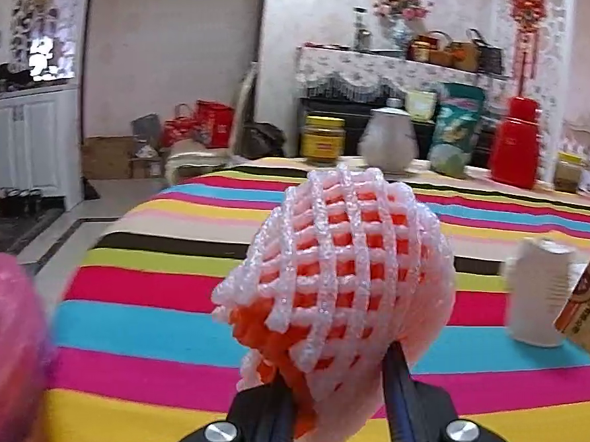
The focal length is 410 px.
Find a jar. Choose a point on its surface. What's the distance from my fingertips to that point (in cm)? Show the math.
Where the fingertips would meet: at (342, 363), depth ≈ 13.1 cm
Jar: at (324, 133), depth ≈ 88.5 cm
Ahead = object depth − fingertip depth = 88.5 − 13.1 = 75.4 cm
Right of the fingertips ≈ -4.2 cm
Down from the fingertips ≈ -31.1 cm
Distance = √(ahead² + right² + down²) = √(75.4² + (-4.2)² + (-31.1)²) = 81.7 cm
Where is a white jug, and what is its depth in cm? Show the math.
Pixel: (390, 145)
Opposite edges: (365, 130), (418, 150)
Apparent size = √((418 − 365)² + (150 − 130)²) = 57 px
Physical size ≈ 12.7 cm
Depth = focal length × physical size / apparent size = 410 × 12.7 / 57 = 91.4 cm
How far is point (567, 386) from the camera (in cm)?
26.0
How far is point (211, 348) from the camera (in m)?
0.268
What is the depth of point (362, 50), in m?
2.597
